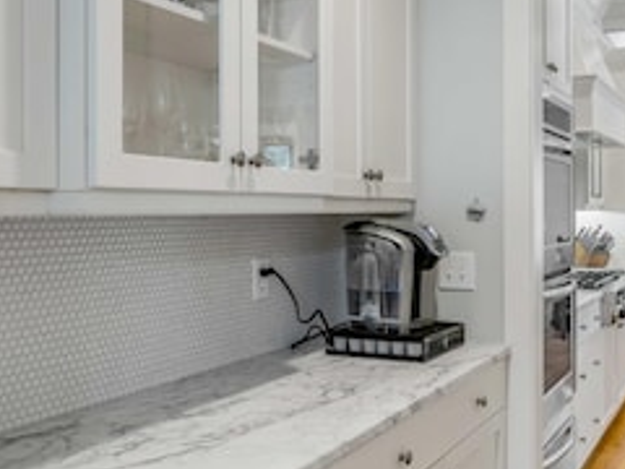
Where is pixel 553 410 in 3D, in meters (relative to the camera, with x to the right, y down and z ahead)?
(0.96, 0.69, 2.90)

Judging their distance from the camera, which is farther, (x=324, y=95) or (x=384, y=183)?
(x=384, y=183)

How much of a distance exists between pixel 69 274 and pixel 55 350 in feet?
0.50

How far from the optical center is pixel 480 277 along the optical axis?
96.2 inches

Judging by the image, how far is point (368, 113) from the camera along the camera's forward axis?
2.22 m

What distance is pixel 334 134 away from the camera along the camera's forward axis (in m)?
2.04

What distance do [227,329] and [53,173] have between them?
35.7 inches

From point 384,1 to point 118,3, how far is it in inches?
46.4

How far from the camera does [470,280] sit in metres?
2.46

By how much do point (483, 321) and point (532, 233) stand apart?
333 millimetres

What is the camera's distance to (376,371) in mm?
2002

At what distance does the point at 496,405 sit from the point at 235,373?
2.73ft

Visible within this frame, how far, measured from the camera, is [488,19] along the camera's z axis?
7.91 ft

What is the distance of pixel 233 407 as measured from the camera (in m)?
1.67

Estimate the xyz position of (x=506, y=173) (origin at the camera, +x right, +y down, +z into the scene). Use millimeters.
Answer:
(635, -199, 2381)

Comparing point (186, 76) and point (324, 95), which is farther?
point (324, 95)

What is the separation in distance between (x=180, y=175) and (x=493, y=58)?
1338mm

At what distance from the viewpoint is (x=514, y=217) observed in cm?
237

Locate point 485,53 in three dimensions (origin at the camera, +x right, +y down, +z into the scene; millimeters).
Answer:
(576, -596, 2415)

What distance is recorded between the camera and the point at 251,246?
2.19 meters

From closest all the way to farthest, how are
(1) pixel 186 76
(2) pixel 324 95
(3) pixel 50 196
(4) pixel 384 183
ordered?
(3) pixel 50 196 < (1) pixel 186 76 < (2) pixel 324 95 < (4) pixel 384 183

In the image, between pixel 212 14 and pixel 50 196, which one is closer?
pixel 50 196

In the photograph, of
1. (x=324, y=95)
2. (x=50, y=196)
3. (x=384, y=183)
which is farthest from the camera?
(x=384, y=183)
